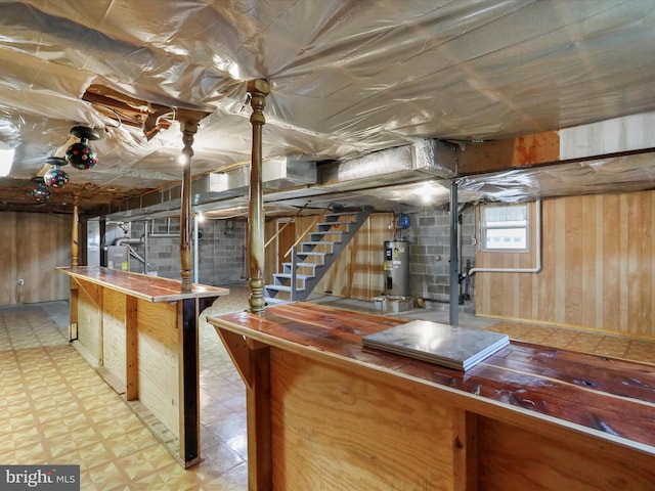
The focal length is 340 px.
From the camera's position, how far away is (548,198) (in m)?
4.77

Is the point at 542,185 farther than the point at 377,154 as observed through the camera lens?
Yes

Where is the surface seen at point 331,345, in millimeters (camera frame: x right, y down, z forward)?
(12, 334, 1142)

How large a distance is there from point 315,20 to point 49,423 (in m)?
2.92

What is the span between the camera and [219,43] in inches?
47.6

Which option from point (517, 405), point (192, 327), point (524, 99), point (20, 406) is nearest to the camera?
point (517, 405)

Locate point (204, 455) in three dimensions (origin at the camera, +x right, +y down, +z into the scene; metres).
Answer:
(-0.73, 1.24, 2.01)

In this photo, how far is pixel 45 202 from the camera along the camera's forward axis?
5.80 m

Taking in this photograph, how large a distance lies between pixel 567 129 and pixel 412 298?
4.31 metres

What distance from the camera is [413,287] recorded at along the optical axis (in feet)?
20.3

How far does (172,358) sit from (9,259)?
22.9ft

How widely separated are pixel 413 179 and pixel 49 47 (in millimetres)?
2257

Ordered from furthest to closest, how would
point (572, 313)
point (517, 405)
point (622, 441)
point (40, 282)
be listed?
point (40, 282)
point (572, 313)
point (517, 405)
point (622, 441)

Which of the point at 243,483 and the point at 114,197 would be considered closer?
the point at 243,483

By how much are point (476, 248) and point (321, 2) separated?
16.8 ft

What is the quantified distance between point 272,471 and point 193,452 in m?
0.62

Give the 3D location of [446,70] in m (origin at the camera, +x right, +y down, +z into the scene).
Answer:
(0.50, -0.73, 1.42)

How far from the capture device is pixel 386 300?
5777 millimetres

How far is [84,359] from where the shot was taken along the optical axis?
359 centimetres

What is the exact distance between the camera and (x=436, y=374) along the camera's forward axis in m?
0.89

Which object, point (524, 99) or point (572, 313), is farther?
point (572, 313)

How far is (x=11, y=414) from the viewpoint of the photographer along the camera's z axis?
241cm

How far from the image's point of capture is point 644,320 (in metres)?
4.15
